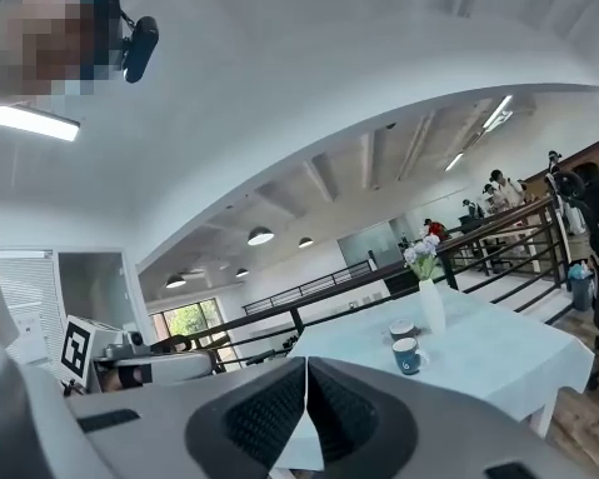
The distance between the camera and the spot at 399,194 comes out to 609 cm.
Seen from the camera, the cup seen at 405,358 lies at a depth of 42 cm.
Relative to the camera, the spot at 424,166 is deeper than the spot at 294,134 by 380 cm.
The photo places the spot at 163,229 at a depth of 207 cm.
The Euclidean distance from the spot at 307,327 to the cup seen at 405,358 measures 106 cm.
